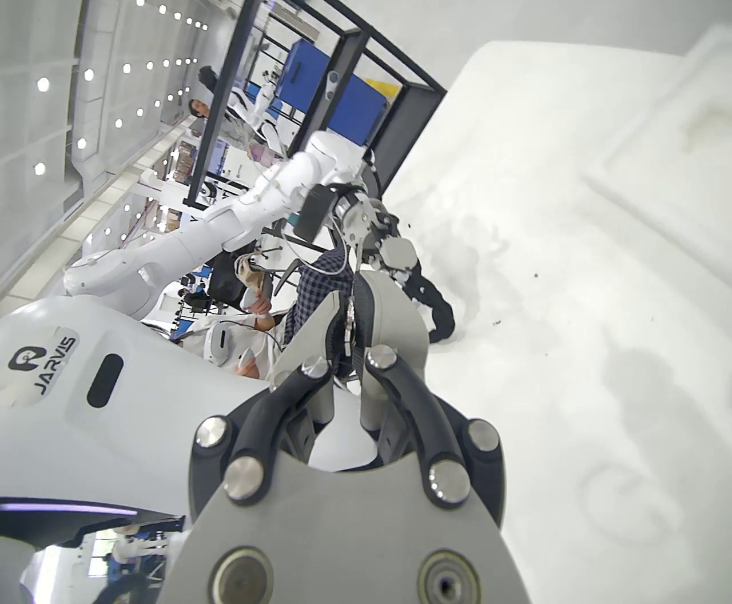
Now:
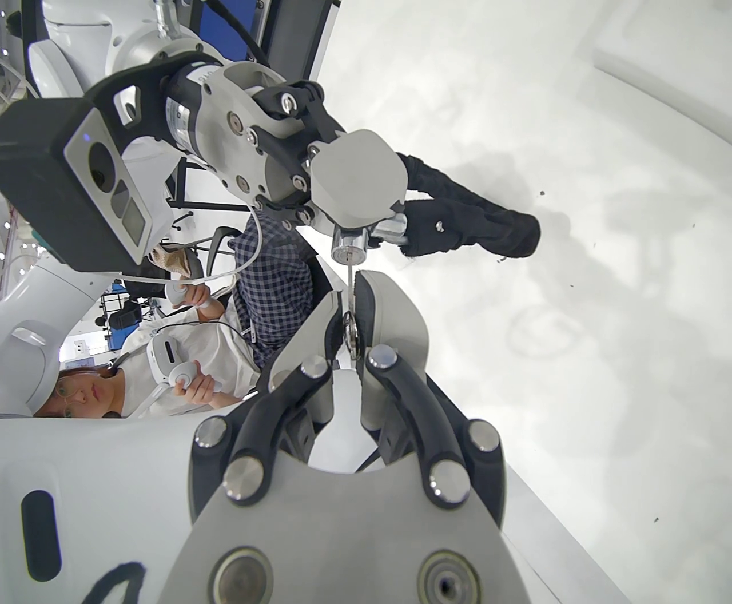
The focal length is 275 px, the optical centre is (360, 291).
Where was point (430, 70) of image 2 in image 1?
[476, 175]
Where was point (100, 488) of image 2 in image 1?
[151, 376]
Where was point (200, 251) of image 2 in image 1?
[275, 278]
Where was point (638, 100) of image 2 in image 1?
[618, 216]
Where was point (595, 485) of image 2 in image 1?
[538, 563]
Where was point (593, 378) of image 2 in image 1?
[552, 446]
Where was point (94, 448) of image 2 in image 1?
[160, 353]
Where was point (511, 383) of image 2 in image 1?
hidden
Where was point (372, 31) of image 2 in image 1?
[444, 143]
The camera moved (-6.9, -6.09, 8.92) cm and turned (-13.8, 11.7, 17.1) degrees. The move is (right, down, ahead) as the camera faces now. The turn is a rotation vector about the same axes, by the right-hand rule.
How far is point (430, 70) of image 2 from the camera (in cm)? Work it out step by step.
Match in image 1: (476, 175)
Lens distortion: too large to triangulate
Depth ≈ 36.4 cm
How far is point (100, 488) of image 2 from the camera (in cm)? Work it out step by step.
Match in image 1: (151, 376)
Lens distortion: too large to triangulate
Depth ≈ 22.3 cm
